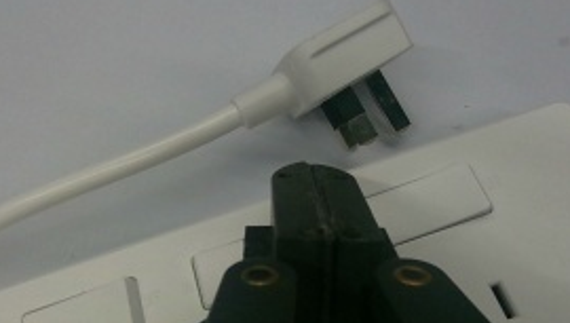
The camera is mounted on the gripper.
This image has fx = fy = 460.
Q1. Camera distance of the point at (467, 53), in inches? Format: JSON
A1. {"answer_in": 6.3}

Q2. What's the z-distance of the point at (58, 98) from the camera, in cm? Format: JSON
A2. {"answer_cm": 16.9}

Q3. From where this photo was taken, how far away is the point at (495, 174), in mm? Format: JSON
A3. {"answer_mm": 115}

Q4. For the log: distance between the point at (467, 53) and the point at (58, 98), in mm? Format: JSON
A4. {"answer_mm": 148}

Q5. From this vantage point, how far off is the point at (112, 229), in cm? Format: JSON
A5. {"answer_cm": 14.4}

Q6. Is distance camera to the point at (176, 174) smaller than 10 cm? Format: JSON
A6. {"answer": false}

